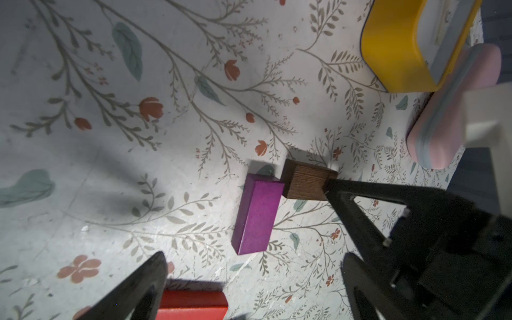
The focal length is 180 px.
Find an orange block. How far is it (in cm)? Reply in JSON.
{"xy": [182, 304], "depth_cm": 12.6}
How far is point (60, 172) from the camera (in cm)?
8.6
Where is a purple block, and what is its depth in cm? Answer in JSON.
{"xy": [264, 188], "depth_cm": 13.4}
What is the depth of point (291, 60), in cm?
13.5
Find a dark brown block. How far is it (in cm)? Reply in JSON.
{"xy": [304, 177], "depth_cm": 15.4}
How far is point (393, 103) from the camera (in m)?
0.223
